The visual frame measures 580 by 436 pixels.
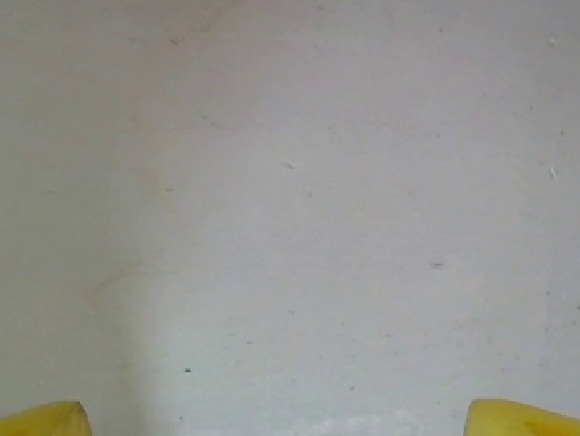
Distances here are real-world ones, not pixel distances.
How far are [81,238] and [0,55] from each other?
0.135 feet

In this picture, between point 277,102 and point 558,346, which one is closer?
point 277,102

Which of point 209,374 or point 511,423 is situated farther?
point 209,374

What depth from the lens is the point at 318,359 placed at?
0.159 m

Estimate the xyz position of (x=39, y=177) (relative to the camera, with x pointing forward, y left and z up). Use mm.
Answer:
(130, 52, 8)

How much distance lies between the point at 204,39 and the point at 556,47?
0.100m

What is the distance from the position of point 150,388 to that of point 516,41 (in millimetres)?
129

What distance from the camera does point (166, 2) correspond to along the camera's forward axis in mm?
135

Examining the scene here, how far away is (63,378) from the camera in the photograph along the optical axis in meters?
0.136

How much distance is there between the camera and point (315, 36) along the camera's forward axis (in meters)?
0.149

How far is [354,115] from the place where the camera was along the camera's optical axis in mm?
155

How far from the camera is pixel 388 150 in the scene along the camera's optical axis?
0.159 metres

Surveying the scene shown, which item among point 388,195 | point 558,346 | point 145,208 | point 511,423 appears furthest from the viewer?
point 558,346

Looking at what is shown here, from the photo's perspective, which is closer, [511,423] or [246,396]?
[511,423]

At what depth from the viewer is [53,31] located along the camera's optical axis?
0.128 m

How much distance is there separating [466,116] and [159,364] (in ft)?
0.327

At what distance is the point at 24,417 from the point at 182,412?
2.59 inches

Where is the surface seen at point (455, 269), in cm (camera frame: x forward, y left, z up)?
(17.1, -4.4, -1.4)

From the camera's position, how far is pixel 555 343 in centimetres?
18.7

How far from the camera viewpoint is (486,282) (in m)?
0.175

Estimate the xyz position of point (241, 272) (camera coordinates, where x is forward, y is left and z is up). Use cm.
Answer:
(14.9, 1.1, -1.3)

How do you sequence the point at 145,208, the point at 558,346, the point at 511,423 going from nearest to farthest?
the point at 511,423, the point at 145,208, the point at 558,346

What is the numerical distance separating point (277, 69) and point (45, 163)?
0.056m
